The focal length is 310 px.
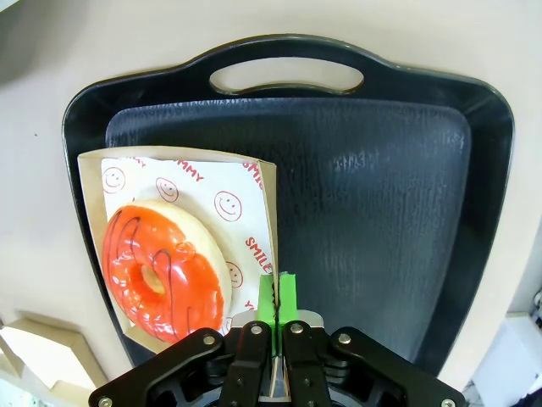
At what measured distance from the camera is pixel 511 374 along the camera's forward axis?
1.13 metres

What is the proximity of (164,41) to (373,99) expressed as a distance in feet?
0.44

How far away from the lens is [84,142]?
0.17 metres

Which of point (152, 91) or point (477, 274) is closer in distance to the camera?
point (152, 91)

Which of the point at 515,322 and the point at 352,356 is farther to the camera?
the point at 515,322

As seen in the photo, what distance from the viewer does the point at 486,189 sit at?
0.563ft

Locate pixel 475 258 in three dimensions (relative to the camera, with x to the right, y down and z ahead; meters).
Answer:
(0.148, 0.034, 0.188)

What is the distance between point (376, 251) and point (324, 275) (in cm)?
4.2

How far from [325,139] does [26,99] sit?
23.6 cm

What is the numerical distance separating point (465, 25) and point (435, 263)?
0.573 feet

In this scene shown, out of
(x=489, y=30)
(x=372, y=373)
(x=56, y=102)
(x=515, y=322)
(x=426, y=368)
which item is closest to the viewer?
(x=372, y=373)

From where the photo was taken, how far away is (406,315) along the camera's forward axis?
0.23m

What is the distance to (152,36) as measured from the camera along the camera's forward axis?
16.4cm

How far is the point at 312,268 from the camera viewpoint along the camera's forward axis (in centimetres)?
21.7

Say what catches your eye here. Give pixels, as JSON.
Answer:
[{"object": "loaded box", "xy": [267, 195]}]

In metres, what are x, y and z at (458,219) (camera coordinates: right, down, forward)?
(0.136, 0.006, 0.196)

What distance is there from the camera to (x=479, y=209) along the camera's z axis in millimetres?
179

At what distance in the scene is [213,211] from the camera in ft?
0.51
